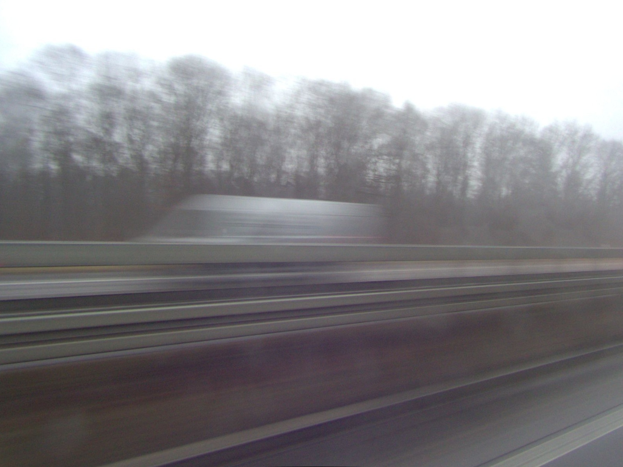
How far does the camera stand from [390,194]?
39.2m

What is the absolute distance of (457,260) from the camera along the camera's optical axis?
17.2ft

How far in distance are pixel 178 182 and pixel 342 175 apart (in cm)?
1836

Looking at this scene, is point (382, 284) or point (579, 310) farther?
point (579, 310)

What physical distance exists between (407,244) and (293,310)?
1.80m

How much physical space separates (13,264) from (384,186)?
1473 inches

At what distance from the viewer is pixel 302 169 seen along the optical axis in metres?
36.1

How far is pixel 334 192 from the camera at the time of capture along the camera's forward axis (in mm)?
43103

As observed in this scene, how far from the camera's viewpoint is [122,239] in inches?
129

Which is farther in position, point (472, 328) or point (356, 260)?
point (472, 328)

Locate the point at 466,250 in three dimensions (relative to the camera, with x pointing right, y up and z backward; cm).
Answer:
(220, -23, -538)

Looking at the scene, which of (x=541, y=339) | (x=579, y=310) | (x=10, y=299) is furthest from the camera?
(x=579, y=310)

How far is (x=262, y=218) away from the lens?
36.9 feet

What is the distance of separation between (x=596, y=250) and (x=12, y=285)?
878cm

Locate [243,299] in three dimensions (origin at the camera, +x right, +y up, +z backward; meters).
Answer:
(-0.66, -0.62, -3.74)

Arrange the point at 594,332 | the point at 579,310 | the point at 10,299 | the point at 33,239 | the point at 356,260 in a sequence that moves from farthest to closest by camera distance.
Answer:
the point at 579,310, the point at 594,332, the point at 356,260, the point at 10,299, the point at 33,239

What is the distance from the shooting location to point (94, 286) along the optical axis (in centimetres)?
330

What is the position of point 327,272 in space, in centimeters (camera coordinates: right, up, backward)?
(20, -45, -463)

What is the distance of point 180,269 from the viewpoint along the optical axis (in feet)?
11.6

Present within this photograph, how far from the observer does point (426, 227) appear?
52673mm

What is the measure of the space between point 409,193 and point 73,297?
4007 cm

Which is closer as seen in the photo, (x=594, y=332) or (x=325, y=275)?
(x=325, y=275)

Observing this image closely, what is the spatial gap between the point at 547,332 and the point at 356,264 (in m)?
2.92
